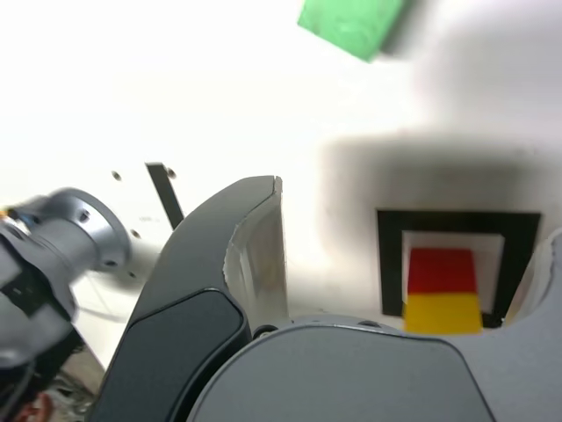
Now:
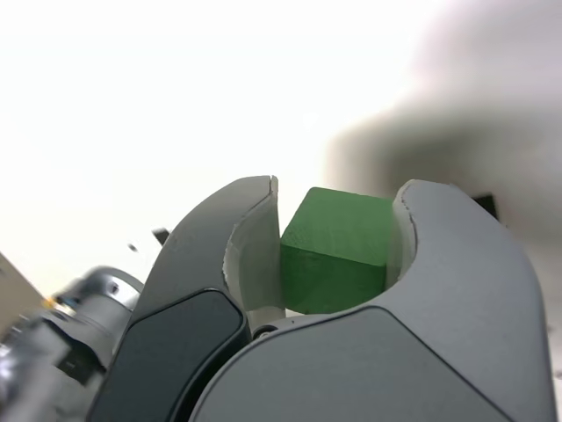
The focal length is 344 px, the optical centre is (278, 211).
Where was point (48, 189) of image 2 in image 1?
[28, 82]
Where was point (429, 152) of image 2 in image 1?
[495, 151]
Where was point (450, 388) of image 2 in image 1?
on the gripper
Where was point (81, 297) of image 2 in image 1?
[41, 217]
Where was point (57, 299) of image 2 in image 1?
[10, 212]
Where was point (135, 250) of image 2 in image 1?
[119, 178]
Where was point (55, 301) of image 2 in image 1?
[7, 214]
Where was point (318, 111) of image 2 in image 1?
[390, 71]
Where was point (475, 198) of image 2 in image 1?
[522, 212]
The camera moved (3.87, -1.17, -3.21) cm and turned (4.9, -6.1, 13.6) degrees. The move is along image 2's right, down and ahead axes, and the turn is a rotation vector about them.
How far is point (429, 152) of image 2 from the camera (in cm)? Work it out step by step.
In image 1: (495, 151)
Lens distortion: small
Corrected for the turn = (495, 151) rotated by (-4.9, 6.1, -13.6) degrees = (527, 121)
Disparity in x = 527 − 429 = 98 px
Pixels from centre = 527 − 278 = 249 px
Depth = (focal length × move right − pixels from centre × move ahead) / disparity = (344 × 3.87 − 249 × (-3.21)) / 98 = (1331.28 − (-799.29)) / 98 = 2130.57 / 98 = 21.7 cm
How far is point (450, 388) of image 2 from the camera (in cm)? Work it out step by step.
In image 1: it moves with the camera, so can't triangulate
Estimated depth ≈ 4.9 cm
